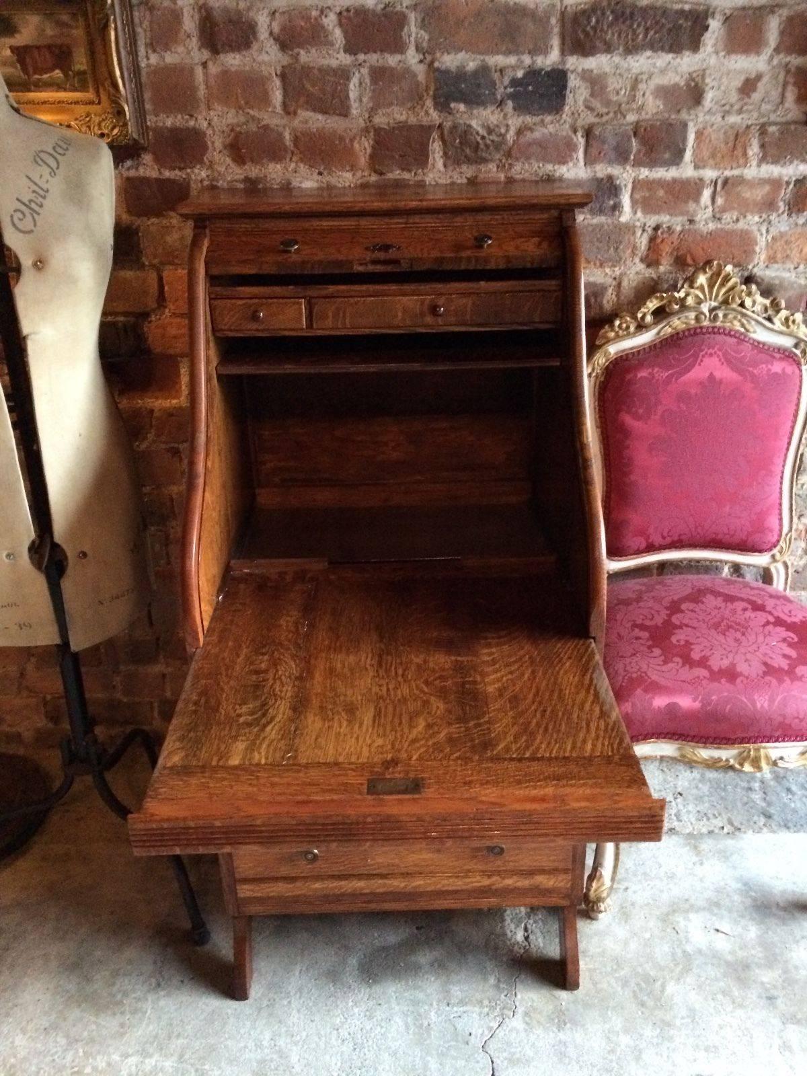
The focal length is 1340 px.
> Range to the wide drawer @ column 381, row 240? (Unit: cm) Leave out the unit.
218.3
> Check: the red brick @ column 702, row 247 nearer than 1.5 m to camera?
No.
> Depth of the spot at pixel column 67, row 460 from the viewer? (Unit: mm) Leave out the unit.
2253
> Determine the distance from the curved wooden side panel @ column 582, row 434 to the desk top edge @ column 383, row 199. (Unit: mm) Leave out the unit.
496
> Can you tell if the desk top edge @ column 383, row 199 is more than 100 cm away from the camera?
Yes.
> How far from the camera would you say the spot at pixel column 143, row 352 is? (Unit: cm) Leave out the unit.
258.2
